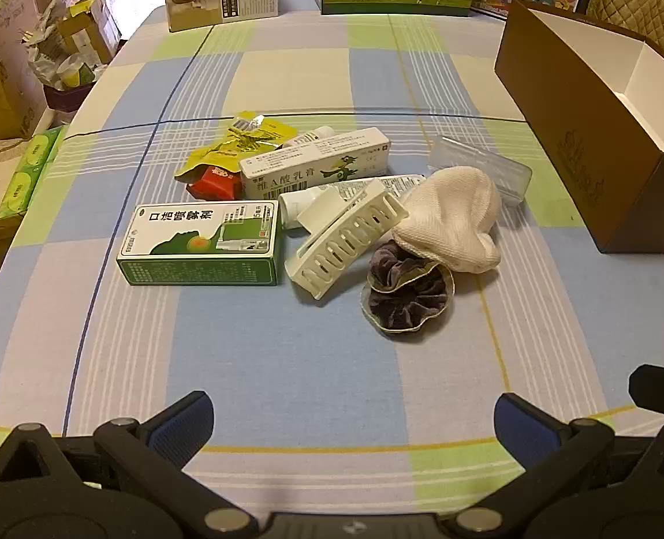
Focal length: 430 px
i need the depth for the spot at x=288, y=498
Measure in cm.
21.1 cm
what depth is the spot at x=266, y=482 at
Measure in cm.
21.6 cm
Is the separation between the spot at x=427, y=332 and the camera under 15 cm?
No
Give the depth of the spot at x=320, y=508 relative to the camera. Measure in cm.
20.8 cm
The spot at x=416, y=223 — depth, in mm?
267 mm
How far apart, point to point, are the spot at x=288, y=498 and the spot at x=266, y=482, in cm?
1.5 cm
